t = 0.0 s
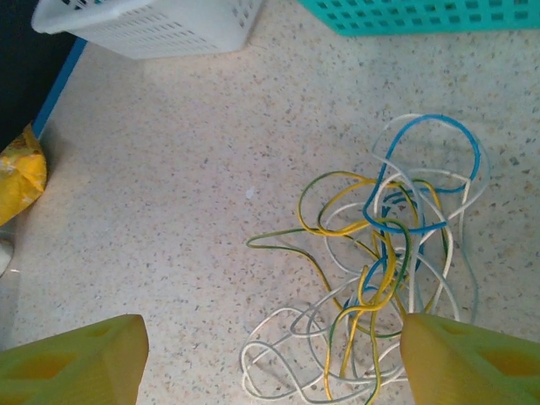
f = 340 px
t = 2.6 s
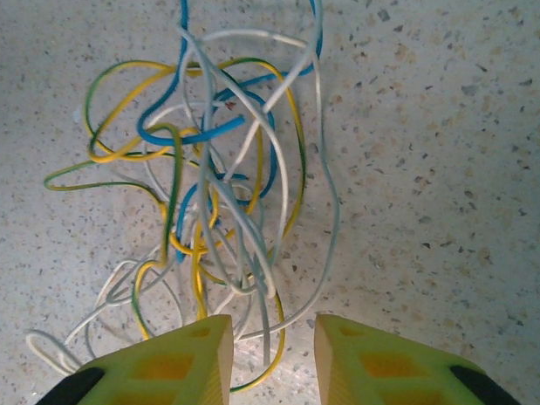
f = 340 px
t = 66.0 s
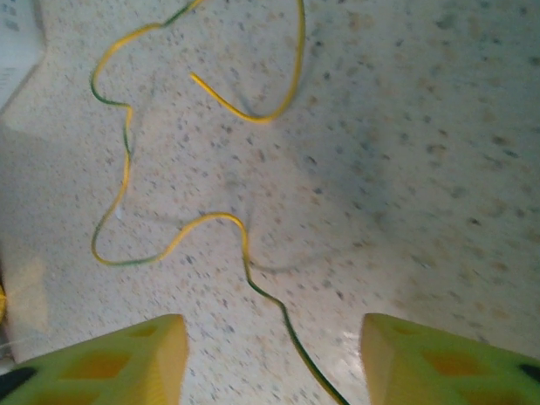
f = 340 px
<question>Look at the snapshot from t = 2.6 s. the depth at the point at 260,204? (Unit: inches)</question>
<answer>Somewhere near 5 inches.</answer>
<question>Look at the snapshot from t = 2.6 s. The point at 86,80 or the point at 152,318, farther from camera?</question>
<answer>Probably the point at 86,80.</answer>
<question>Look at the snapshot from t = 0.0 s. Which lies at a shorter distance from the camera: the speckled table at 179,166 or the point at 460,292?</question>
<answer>The point at 460,292, by the look of it.</answer>
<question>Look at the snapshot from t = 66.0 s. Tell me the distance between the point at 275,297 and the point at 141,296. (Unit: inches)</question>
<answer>Roughly 4 inches in a straight line.</answer>
